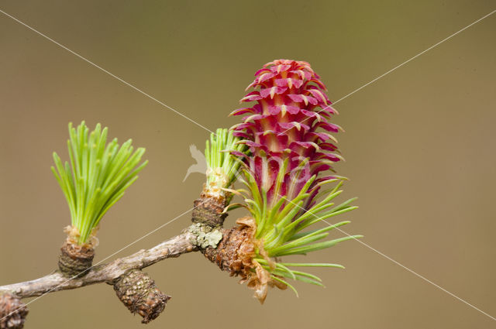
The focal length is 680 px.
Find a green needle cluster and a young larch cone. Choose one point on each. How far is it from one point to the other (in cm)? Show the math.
Green needle cluster: at (294, 227), depth ≈ 10.1 cm
Young larch cone: at (287, 128), depth ≈ 9.7 cm
Gap across the image ≈ 1.5 cm
Depth gap = 10.1 - 9.7 = 0.4 cm
Total distance = √(gap across the image² + depth gap²) = √(1.5² + 0.4²) = 1.6 cm
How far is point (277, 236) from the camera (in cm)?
9.9
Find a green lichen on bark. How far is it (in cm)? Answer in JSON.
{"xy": [204, 235], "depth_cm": 10.1}
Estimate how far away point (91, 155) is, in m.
0.089
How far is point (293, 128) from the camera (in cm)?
9.8
